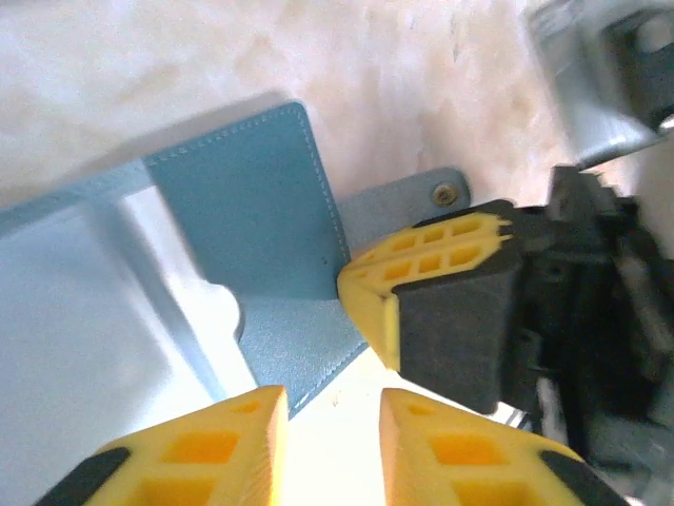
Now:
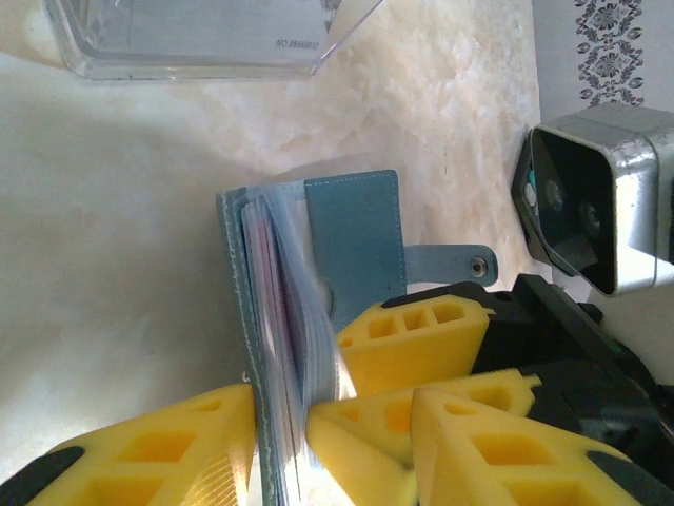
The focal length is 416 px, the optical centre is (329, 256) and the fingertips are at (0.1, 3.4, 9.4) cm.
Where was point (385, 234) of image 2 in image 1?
[304, 193]
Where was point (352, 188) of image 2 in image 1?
[232, 145]
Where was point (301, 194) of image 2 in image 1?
[148, 179]
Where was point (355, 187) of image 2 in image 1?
[237, 142]
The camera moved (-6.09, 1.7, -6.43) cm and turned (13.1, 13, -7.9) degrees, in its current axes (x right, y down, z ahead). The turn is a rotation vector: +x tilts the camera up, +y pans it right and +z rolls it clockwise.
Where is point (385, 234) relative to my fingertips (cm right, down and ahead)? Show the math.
Same point in image 1: (304, 193)
Lens distortion: small
Without the rotation = (304, 193) rotated by (-13.1, -13, 7.9) degrees = (210, 279)
Shift in x = 210 - 385 = -175 px
Pixels from centre = 210 - 329 = -119 px
Depth = (focal length * move right - pixels from centre * move ahead) / shift = (416 * (-6.09) - (-119) * (-6.43)) / (-175) = (-2533.44 - 765.17) / (-175) = -3298.61 / (-175) = 18.8 cm
Right of the camera = (x - centre x) * depth / focal length = (385 - 329) * 18.8 / 416 = 2.5 cm
Down from the camera = (y - centre y) * depth / focal length = (234 - 256) * 18.8 / 416 = -1.0 cm
From the fingertips = (right, down, depth) - fingertips = (2.5, -1.0, 18.8) - (0.1, 3.4, 9.4) = (2.4, -4.4, 9.4) cm
Would closing now pinch that exact spot? no
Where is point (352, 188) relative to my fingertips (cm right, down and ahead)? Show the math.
Same point in image 1: (232, 145)
Lens distortion: small
Without the rotation = (232, 145) rotated by (-13.1, -13, 7.9) degrees = (142, 219)
Shift in x = 142 - 352 = -210 px
Pixels from centre = 142 - 329 = -187 px
Depth = (focal length * move right - pixels from centre * move ahead) / shift = (416 * (-6.09) - (-187) * (-6.43)) / (-210) = (-2533.44 - 1202.41) / (-210) = -3735.85 / (-210) = 17.8 cm
Right of the camera = (x - centre x) * depth / focal length = (352 - 329) * 17.8 / 416 = 1.0 cm
Down from the camera = (y - centre y) * depth / focal length = (188 - 256) * 17.8 / 416 = -2.9 cm
From the fingertips = (right, down, depth) - fingertips = (1.0, -2.9, 17.8) - (0.1, 3.4, 9.4) = (0.9, -6.3, 8.4) cm
Would closing now pinch that exact spot? no
